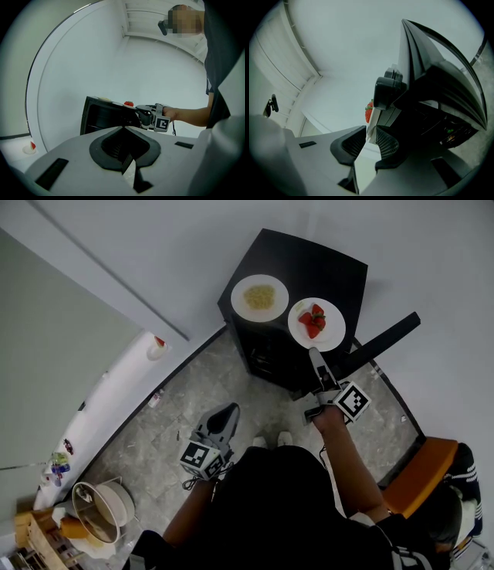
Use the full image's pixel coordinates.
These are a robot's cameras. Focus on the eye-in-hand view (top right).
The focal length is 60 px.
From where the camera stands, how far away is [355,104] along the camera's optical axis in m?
0.791

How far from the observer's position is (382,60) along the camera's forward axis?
23.31 inches

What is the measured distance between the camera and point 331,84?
39.89 inches

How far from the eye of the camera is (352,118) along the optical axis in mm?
708

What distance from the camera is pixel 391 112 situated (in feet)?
0.393

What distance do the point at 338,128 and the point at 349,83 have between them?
74.2 centimetres

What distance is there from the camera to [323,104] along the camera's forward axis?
826 mm

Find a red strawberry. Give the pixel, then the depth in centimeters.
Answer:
(368, 110), 13.8 centimeters

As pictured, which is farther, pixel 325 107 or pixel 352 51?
pixel 325 107

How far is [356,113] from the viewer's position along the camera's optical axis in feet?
2.413

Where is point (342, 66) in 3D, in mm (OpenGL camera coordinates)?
(-472, 511, -826)

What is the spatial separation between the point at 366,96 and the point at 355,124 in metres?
0.415

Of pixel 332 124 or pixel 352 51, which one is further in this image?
pixel 332 124

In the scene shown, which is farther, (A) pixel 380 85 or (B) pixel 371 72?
(B) pixel 371 72

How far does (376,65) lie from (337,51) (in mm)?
594

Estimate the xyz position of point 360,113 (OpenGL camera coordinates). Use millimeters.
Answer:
(-136, -212, -730)

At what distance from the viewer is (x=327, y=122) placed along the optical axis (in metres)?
0.696

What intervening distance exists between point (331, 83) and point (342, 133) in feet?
4.230
